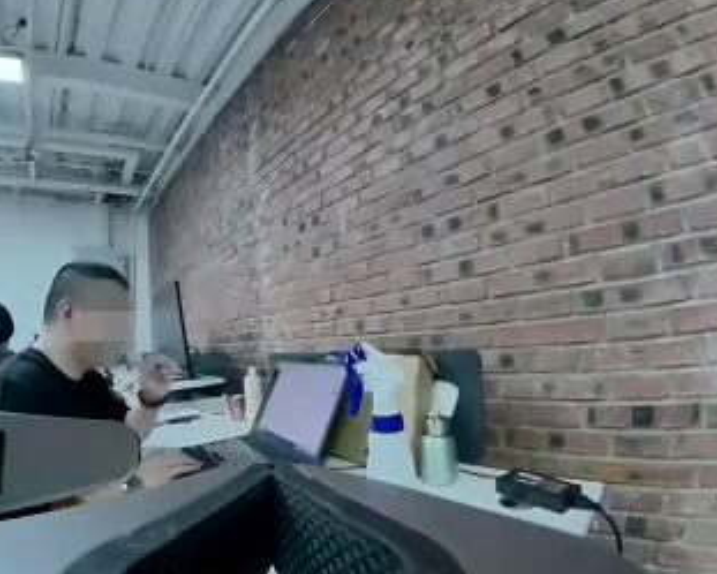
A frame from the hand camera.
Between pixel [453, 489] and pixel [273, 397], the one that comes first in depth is pixel [453, 489].
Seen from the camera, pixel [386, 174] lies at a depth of 103.9 centimetres.
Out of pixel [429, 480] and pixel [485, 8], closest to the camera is pixel [429, 480].
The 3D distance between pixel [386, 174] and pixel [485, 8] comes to 54.1 centimetres.
